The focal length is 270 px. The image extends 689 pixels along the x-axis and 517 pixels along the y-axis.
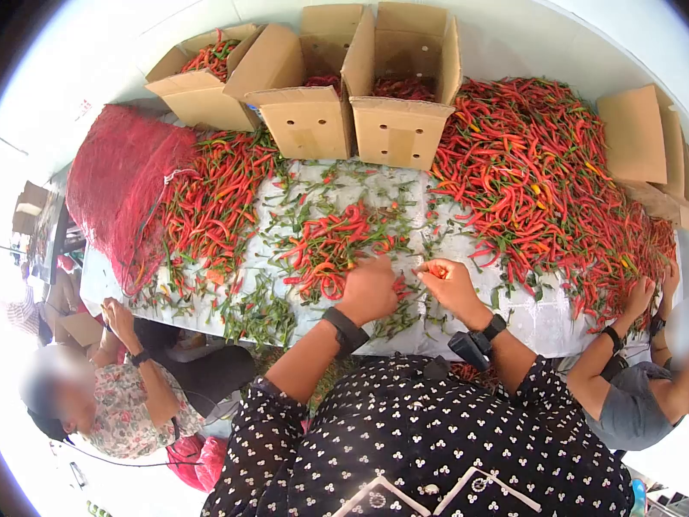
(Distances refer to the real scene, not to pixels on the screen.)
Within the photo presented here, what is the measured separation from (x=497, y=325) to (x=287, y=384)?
0.305 metres

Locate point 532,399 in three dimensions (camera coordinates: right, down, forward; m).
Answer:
(0.257, 0.193, 0.258)

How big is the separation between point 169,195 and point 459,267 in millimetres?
668

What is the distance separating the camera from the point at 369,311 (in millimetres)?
405

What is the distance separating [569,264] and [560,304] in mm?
98

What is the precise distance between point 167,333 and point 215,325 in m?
0.605

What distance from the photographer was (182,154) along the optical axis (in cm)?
54.4

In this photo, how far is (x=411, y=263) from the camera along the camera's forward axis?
1.617 ft

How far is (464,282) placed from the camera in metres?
0.369

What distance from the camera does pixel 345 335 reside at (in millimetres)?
375

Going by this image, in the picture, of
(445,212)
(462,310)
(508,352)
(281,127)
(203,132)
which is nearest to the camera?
(508,352)

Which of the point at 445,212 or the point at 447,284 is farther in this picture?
the point at 445,212

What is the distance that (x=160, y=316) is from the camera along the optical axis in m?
0.536

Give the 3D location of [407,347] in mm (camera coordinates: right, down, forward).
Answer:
(117, 167, 467)

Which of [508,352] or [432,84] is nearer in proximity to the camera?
[508,352]

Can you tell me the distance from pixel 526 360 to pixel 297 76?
2.226ft

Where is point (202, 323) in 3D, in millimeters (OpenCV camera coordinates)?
(-321, 140, 520)

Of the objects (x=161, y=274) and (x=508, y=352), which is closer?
(x=508, y=352)

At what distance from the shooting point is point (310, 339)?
358 millimetres

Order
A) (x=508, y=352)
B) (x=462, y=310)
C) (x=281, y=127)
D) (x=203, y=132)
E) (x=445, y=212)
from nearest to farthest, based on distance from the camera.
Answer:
(x=508, y=352), (x=462, y=310), (x=281, y=127), (x=445, y=212), (x=203, y=132)

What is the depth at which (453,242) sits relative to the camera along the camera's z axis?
0.501m

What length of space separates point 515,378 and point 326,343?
0.912 ft

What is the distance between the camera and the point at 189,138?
0.574m
